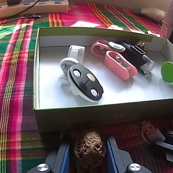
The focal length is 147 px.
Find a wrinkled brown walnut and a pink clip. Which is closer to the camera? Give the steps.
Wrinkled brown walnut: at (89, 150), depth ≈ 10.0 cm
Pink clip: at (120, 65), depth ≈ 18.3 cm
Comparison: 10.0 < 18.3
Answer: wrinkled brown walnut
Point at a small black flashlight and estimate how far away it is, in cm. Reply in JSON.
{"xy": [138, 57], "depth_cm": 20.2}
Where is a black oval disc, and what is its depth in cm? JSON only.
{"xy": [85, 82], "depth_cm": 14.9}
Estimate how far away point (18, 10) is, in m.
0.294
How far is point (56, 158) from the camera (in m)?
0.087
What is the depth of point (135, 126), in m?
0.151
